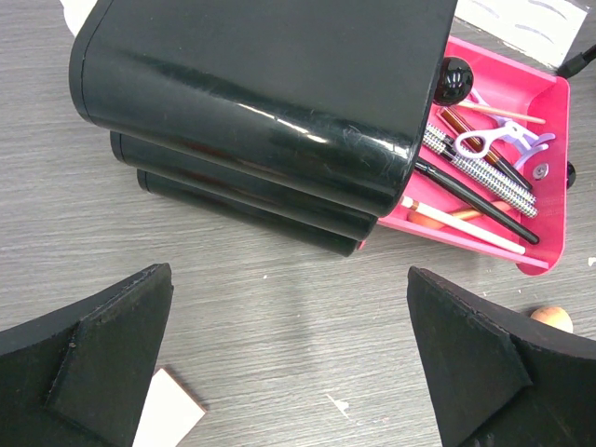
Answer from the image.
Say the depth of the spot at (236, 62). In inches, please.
8.2 inches

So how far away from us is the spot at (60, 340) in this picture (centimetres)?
7.9 centimetres

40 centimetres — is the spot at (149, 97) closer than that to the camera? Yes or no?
yes

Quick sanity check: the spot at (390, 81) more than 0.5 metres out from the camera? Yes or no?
no

